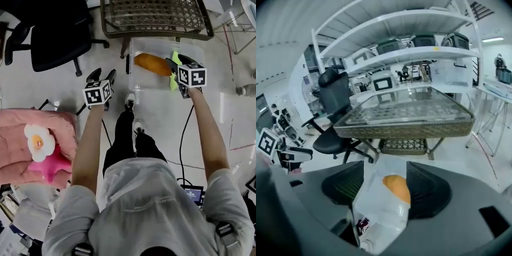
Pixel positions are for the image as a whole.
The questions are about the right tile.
Question: how much farther is the spot at (399, 166) compared to the orange pillow near (398, 189)
I need it in millimetres. Number only.
Answer: 113

Question: Range to the spot at (438, 134) (millimetres)? Number only.
Answer: 211

Question: I'd like the distance from the camera to the spot at (370, 93). I need it in millimetres. Number only.
Answer: 1003

Question: If I drew a straight line from the spot at (399, 166) to the orange pillow near (398, 189), how long would it be (millimetres)? Number only.
Answer: 170

Question: I want to know how far the spot at (409, 120) is from the camera. I need it in millimetres. Number only.
Answer: 246

Question: How distant is the spot at (409, 120) from the spot at (372, 77) (millimetres)? Number only.
Answer: 873

